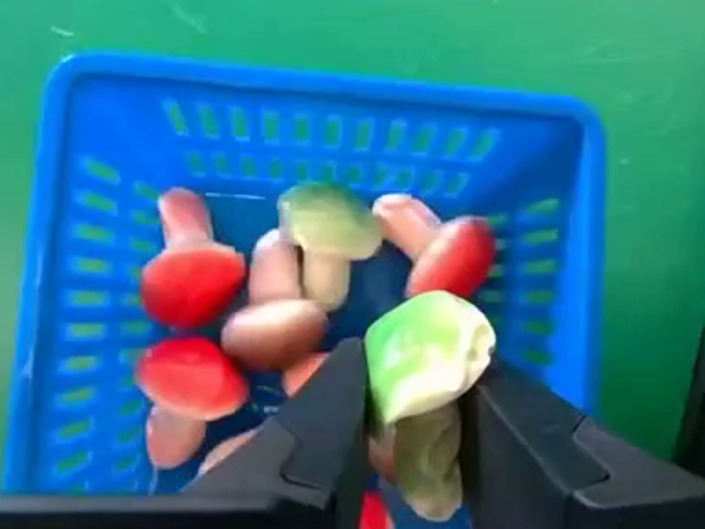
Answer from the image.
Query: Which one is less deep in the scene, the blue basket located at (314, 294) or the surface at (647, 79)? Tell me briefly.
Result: the blue basket located at (314, 294)
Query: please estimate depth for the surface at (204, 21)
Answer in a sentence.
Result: I'd say 179 mm.
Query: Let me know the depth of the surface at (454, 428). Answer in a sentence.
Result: It's roughly 91 mm from the lens.
